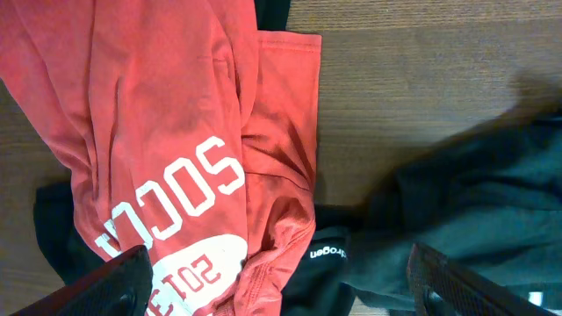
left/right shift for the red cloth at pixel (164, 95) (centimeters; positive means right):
-9.6
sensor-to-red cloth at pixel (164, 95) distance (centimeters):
23.5
